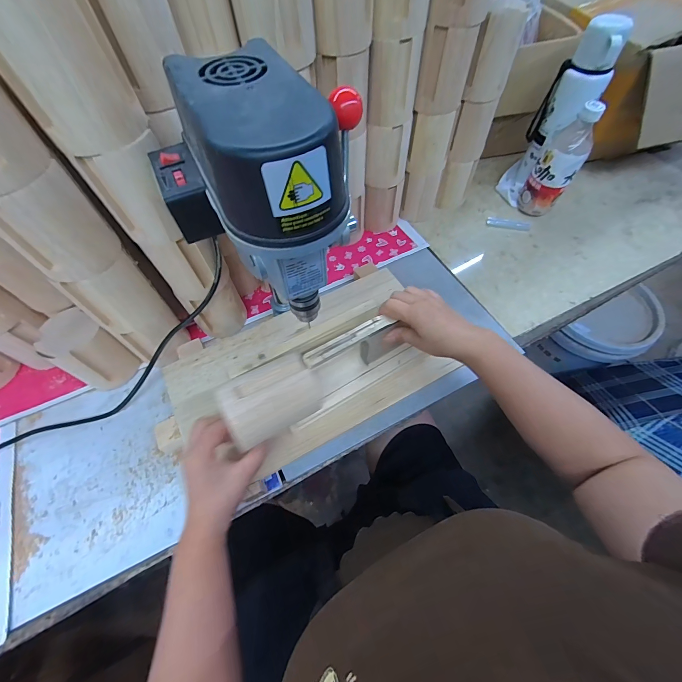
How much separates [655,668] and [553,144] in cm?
66.1

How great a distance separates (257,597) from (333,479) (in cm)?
61.3

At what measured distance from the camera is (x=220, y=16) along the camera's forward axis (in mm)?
323

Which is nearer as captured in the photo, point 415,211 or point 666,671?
point 666,671

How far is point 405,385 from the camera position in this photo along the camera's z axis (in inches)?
17.71

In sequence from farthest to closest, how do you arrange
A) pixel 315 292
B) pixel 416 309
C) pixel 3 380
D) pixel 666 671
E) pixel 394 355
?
pixel 3 380, pixel 394 355, pixel 416 309, pixel 315 292, pixel 666 671

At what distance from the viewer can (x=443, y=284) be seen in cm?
56.1

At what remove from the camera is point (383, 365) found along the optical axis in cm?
44.4

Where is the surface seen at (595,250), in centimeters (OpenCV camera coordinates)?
(46.3, -16.4, 58.5)

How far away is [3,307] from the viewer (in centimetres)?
41.5

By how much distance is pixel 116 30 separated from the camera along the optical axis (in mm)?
264

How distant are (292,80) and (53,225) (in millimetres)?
247

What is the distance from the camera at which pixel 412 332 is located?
1.268 ft

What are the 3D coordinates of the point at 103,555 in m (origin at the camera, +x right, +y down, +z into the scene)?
(-0.277, 0.251, 0.376)

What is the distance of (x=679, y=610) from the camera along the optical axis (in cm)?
16.5

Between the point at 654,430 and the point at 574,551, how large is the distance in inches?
22.50

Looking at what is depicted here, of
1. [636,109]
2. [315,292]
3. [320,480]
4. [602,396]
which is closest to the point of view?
[315,292]

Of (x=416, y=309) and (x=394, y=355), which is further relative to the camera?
(x=394, y=355)

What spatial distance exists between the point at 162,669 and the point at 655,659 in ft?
1.067

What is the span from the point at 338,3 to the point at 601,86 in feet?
1.500

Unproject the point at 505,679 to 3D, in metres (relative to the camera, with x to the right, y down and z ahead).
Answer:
(0.078, 0.160, 0.152)

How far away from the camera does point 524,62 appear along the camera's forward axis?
605 millimetres

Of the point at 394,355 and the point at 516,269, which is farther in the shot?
the point at 516,269
